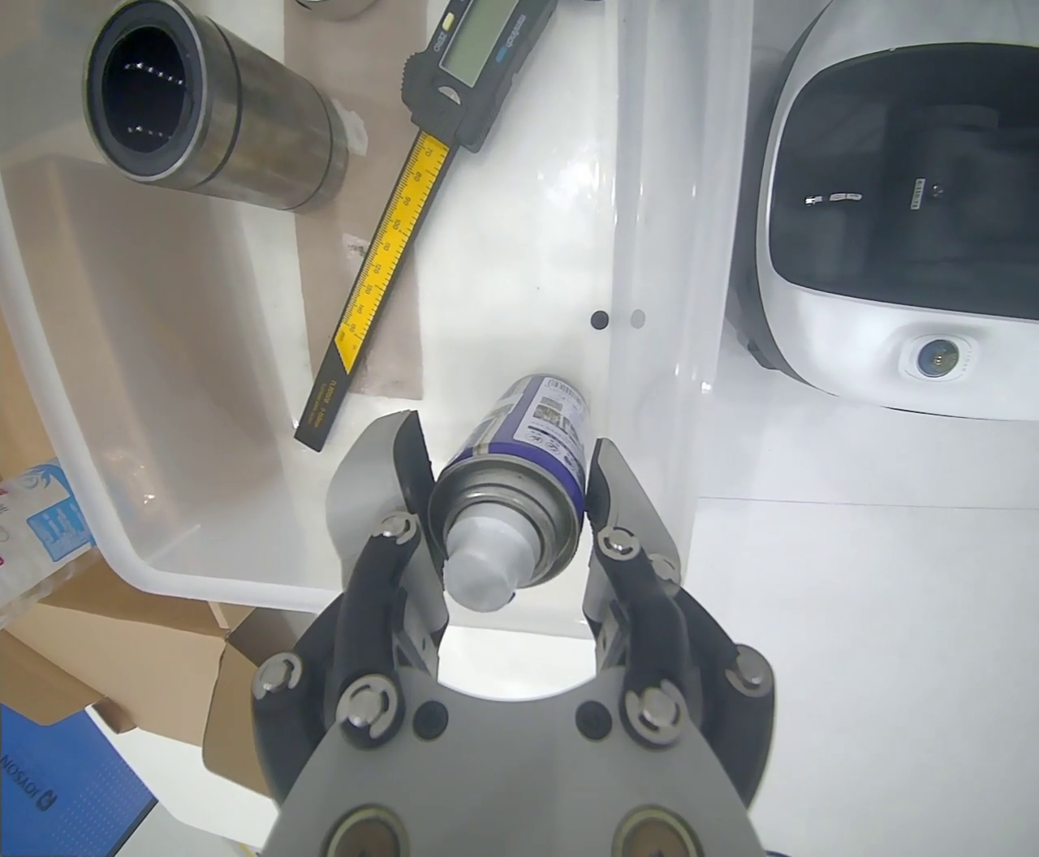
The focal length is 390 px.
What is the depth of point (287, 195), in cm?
14.6
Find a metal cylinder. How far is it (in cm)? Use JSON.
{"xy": [185, 105], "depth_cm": 9.5}
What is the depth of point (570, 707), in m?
0.061
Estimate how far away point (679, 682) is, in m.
0.064
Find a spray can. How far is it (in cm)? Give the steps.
Pixel: (506, 504)
Opposite edges: (433, 490), (584, 495)
Span in the image = sqrt((584 - 433)^2 + (495 - 490)^2) = 151 px
Physical span ≈ 4.3 cm
Depth = focal length * physical span / span in the image = 390 * 4.3 / 151 = 11.1 cm
